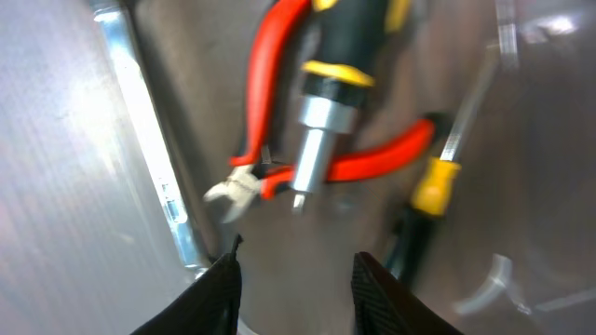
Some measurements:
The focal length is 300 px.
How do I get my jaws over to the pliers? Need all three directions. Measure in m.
0.02 m left, 0.01 m up and 0.05 m forward

